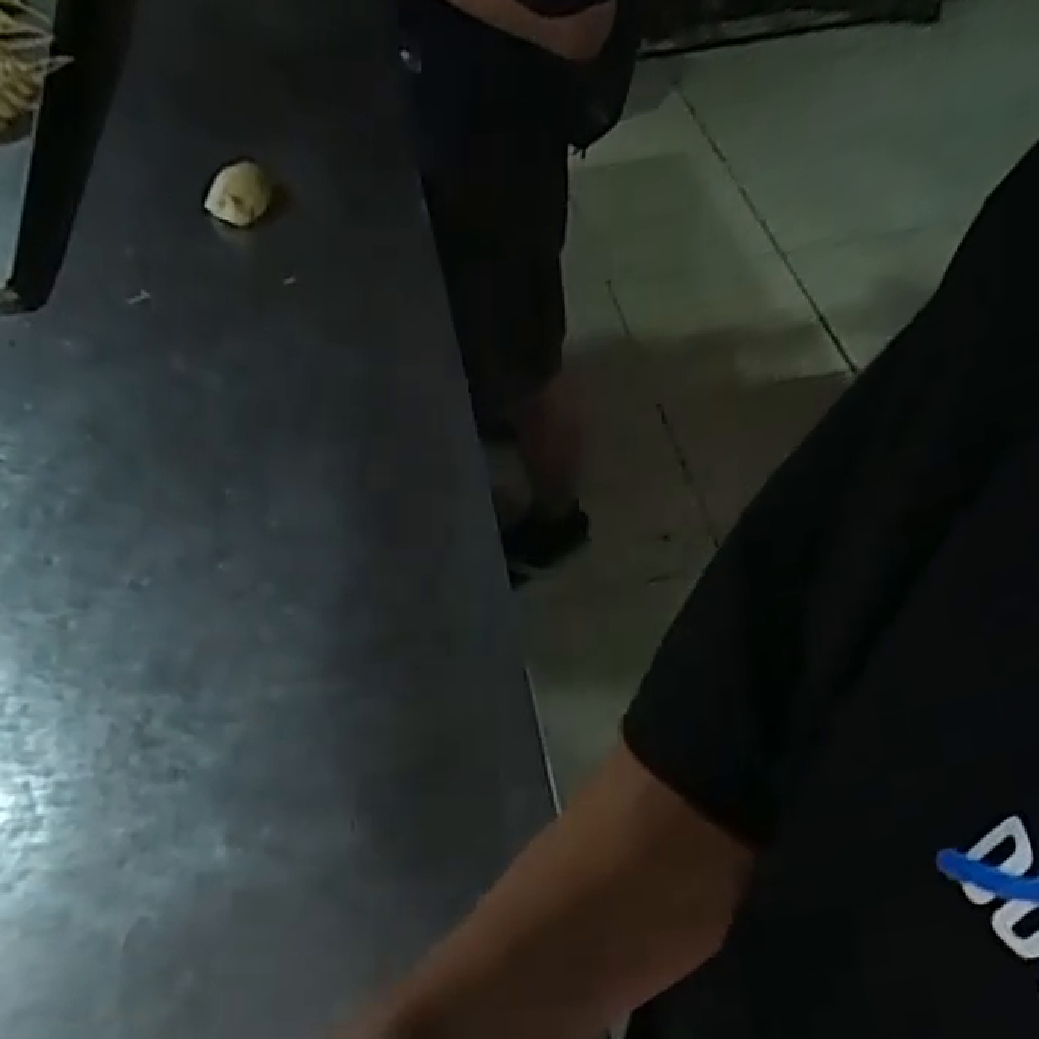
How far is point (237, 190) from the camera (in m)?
1.005
